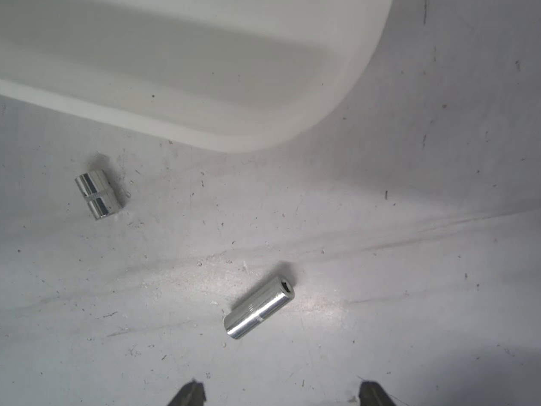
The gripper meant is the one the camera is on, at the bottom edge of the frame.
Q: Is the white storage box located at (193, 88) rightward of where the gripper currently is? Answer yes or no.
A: No.
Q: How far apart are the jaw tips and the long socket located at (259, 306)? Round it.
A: The distance from the fingertips to the long socket located at (259, 306) is 9 cm.
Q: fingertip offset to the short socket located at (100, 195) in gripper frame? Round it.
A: Seen from the gripper's frame, the fingertips reach the short socket located at (100, 195) by moving 11 cm to the left, 3 cm up and 10 cm forward.
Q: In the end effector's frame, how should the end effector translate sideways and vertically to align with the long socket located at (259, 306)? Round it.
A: The in-plane displacement from the gripper axis to the long socket located at (259, 306) amounts to 2 cm to the left and 3 cm down.
